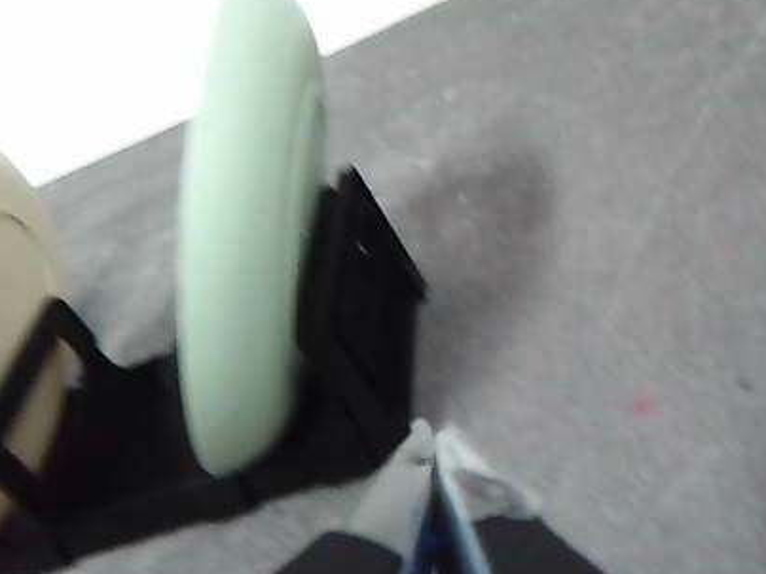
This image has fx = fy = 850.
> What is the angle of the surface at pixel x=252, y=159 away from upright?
12 deg
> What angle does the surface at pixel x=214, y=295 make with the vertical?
4 deg
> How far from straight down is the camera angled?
58 deg
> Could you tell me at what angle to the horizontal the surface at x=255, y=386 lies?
64 deg
